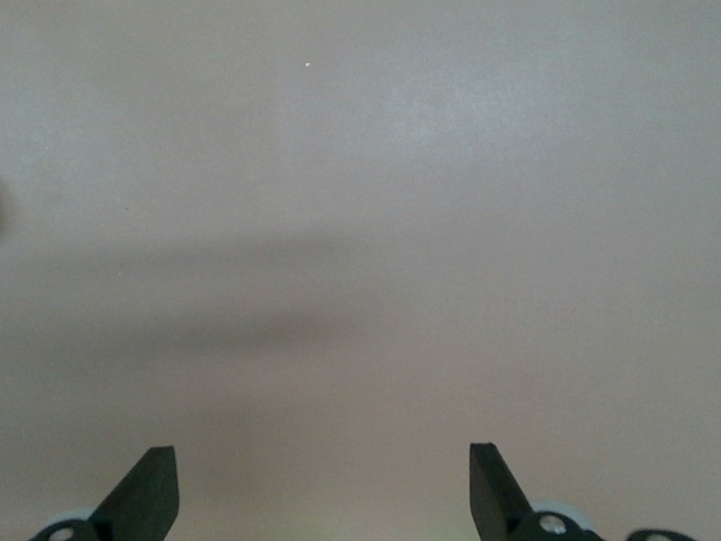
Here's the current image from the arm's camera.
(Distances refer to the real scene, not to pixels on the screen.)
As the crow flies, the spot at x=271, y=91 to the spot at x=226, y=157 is 0.093 metres.
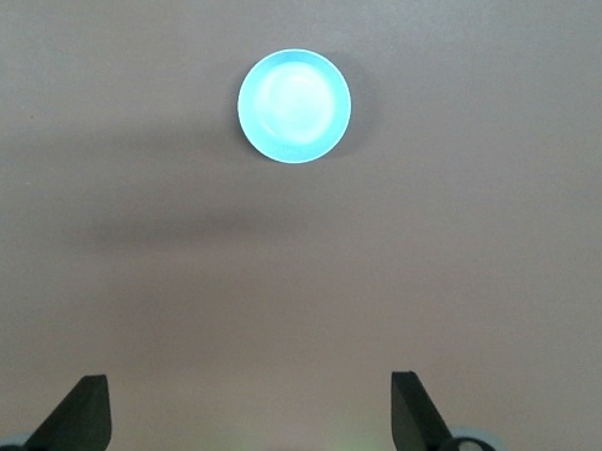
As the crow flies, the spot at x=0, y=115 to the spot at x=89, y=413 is 0.545 metres.
